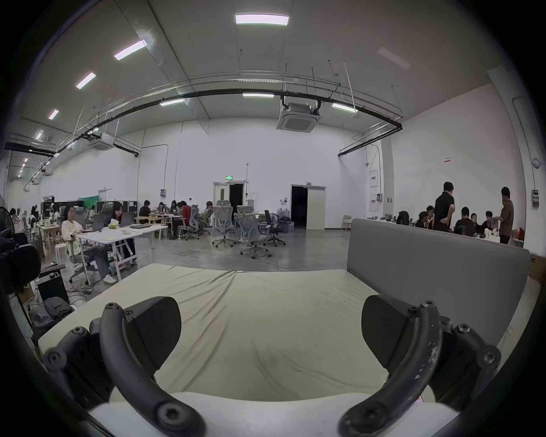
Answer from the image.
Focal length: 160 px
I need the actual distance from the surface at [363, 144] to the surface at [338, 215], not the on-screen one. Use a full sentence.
The direct distance between the surface at [363, 144] and the surface at [338, 215] works out to 364 centimetres.
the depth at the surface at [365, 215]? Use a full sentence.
Along the camera's viewing axis, the surface at [365, 215] is 769 centimetres out.
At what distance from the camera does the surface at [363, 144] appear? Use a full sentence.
The camera is separated from the surface at [363, 144] by 525 centimetres.
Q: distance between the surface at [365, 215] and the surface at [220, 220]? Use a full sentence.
As the crow flies, the surface at [365, 215] to the surface at [220, 220] is 729 centimetres.
